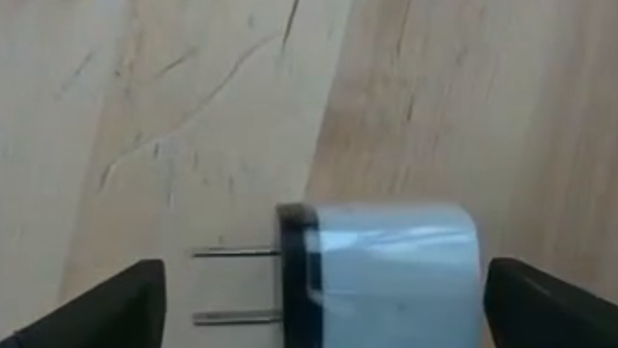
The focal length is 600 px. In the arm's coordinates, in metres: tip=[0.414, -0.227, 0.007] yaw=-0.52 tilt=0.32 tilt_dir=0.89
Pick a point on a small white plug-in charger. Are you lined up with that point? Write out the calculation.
Small white plug-in charger: pixel (378, 289)
Where the gripper would land: (330, 282)
Error right in the image ≈ 0.006 m
Error up in the image ≈ 0.001 m
Image right, in the arm's axes = (cos(yaw), sin(yaw)) = (cos(-0.52), sin(-0.52)) = (0.868, -0.497)
Image up, in the arm's axes = (-sin(yaw), cos(yaw)) = (0.497, 0.868)
Move = error right * image right + error up * image up = 0.006 * (0.868, -0.497) + 0.001 * (0.497, 0.868) = (0.006, -0.002) m
New position = tip + move = (0.414, -0.227) + (0.006, -0.002) = (0.420, -0.229) m
Length of the move = sqrt(0.006^2 + (-0.002)^2) = 0.006 m
Lined up (within 0.02 m)? 0.006 < 0.02, so yes
